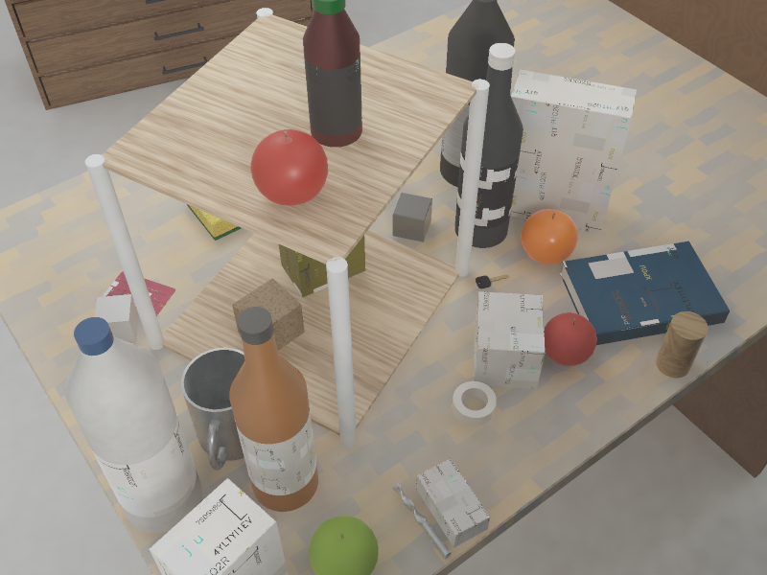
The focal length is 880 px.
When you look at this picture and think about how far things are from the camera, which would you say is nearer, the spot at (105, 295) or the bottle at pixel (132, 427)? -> The bottle at pixel (132, 427) is nearer.
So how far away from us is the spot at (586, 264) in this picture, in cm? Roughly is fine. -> Somewhere near 118 cm.
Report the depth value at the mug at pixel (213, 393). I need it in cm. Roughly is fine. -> I'd estimate 105 cm.
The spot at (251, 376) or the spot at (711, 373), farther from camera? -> The spot at (711, 373) is more distant.
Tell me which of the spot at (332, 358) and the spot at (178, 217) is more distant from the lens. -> The spot at (178, 217) is deeper.
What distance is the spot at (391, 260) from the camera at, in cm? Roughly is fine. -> 121 cm.
